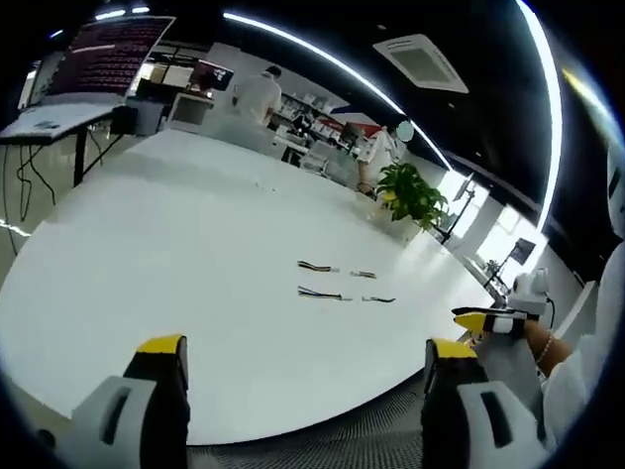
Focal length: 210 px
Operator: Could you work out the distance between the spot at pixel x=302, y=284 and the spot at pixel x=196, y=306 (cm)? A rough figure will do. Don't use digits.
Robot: seventeen centimetres
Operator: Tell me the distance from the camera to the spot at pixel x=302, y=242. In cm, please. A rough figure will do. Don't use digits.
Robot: forty-three centimetres
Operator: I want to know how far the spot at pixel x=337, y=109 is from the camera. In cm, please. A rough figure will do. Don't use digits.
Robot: five hundred seventy-one centimetres
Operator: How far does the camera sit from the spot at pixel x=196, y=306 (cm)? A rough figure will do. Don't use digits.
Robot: nineteen centimetres
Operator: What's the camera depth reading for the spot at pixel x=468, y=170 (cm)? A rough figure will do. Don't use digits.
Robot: four hundred twenty-three centimetres
